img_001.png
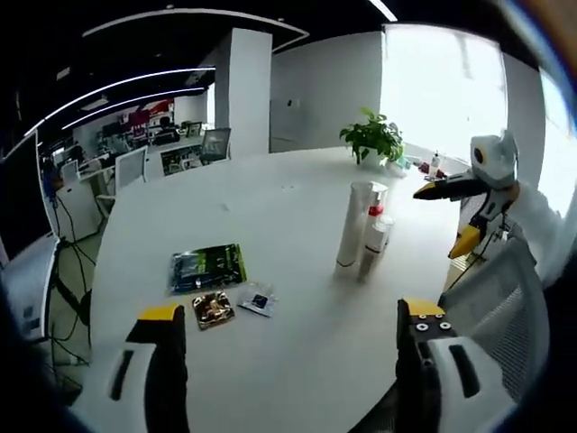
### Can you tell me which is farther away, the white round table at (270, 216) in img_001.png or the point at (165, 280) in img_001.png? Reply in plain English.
When the white round table at (270, 216) in img_001.png and the point at (165, 280) in img_001.png are compared by camera distance, the farther is the white round table at (270, 216) in img_001.png.

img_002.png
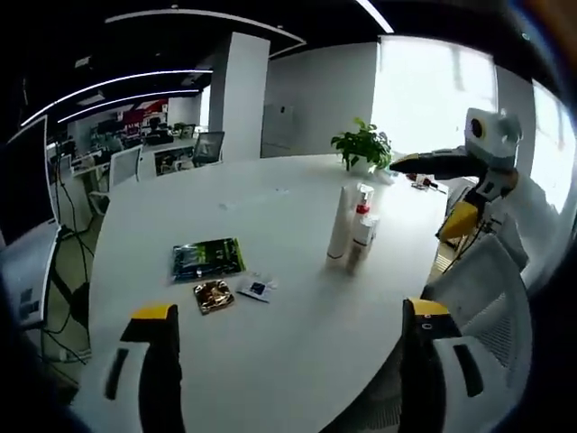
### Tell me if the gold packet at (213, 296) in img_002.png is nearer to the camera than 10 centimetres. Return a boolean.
False

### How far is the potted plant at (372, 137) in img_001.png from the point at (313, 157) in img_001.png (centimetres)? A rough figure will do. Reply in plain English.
The actual distance between the potted plant at (372, 137) in img_001.png and the point at (313, 157) in img_001.png is close to 42 centimetres.

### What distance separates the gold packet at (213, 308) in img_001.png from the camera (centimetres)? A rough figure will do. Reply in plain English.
In camera coordinates, the gold packet at (213, 308) in img_001.png has a depth of 26 centimetres.

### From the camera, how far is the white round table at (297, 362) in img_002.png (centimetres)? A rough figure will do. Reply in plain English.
The white round table at (297, 362) in img_002.png is at a depth of 20 centimetres.

